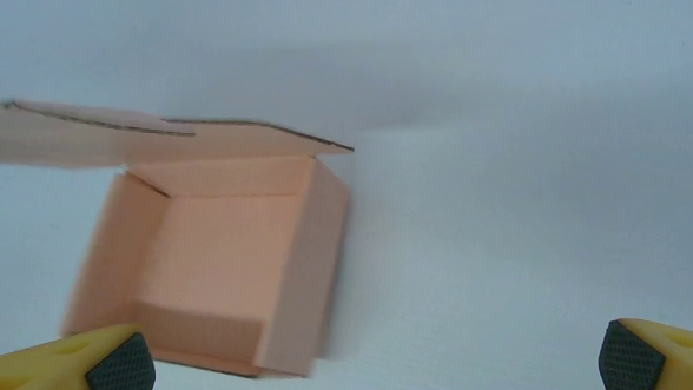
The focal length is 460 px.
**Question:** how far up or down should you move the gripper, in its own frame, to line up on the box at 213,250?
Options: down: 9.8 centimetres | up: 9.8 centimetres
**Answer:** down: 9.8 centimetres

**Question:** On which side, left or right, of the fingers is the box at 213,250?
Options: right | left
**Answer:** left

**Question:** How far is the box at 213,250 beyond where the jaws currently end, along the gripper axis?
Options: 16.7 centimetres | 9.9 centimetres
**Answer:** 16.7 centimetres

